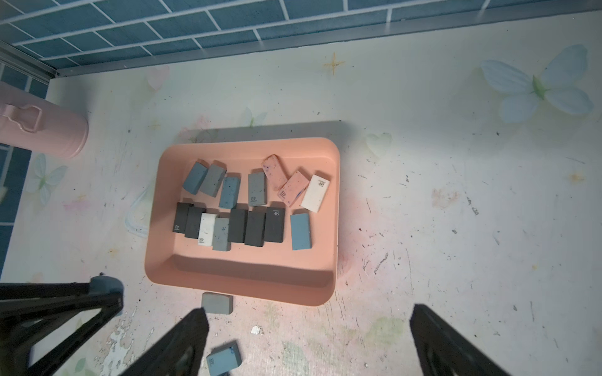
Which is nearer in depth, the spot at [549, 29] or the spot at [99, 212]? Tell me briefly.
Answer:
The spot at [549, 29] is closer.
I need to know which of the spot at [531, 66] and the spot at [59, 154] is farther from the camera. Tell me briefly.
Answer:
The farther one is the spot at [59, 154].
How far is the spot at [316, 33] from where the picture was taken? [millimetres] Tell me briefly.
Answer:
Close to 355 millimetres.
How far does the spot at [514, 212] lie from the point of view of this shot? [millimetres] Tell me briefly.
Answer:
It's roughly 242 millimetres from the lens.
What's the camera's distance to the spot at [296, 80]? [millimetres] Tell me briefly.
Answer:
I'd estimate 340 millimetres.
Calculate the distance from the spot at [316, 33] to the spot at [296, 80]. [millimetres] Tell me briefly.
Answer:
I'd say 90 millimetres.
